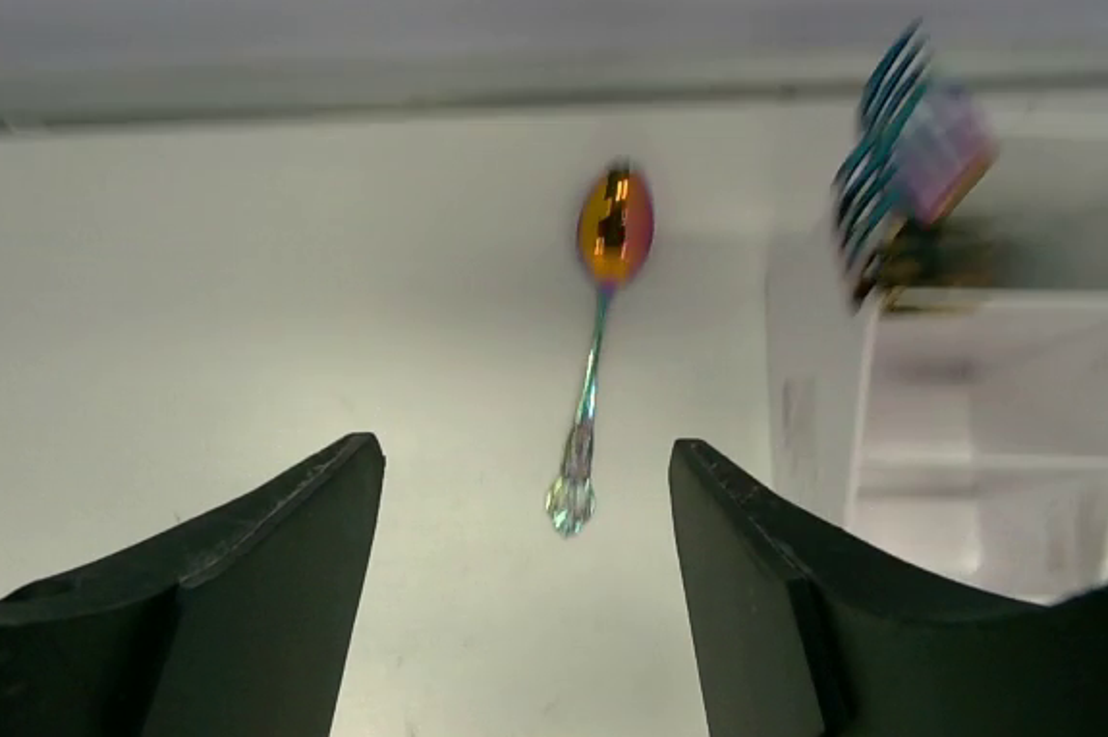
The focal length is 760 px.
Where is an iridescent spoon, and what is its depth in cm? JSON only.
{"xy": [618, 215], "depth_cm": 35.4}
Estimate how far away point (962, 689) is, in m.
0.049
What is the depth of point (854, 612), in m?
0.063
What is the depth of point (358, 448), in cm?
13.7
